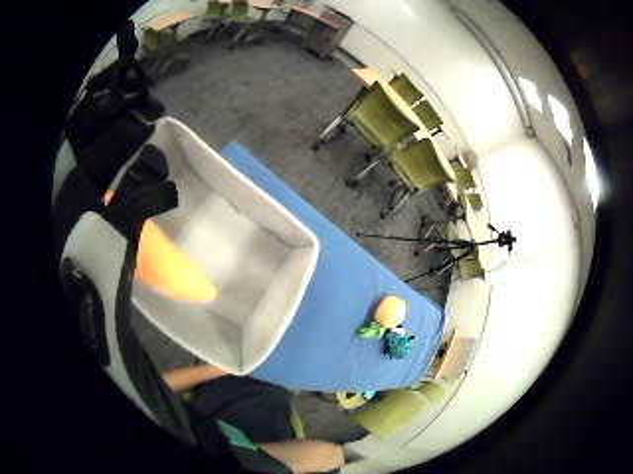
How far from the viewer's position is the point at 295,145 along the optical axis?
1.422 meters

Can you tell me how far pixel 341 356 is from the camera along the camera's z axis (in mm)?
357

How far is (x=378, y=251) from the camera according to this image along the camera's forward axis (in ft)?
5.433

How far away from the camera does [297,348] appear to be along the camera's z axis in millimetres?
302

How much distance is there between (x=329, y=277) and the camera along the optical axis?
0.395 metres

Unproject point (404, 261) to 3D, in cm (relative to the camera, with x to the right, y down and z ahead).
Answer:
(111.3, 45.1, 181.4)

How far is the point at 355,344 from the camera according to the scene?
387 millimetres

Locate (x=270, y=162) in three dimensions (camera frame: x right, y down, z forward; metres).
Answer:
(-0.454, -0.580, 1.219)

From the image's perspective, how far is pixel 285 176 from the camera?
1.257 metres

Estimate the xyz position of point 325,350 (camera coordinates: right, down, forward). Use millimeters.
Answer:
(11, 339, 338)

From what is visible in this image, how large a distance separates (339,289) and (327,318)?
8.8 centimetres

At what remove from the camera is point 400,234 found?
6.151 ft

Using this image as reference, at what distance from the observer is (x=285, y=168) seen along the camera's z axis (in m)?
1.283

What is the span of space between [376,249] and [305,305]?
1476 millimetres
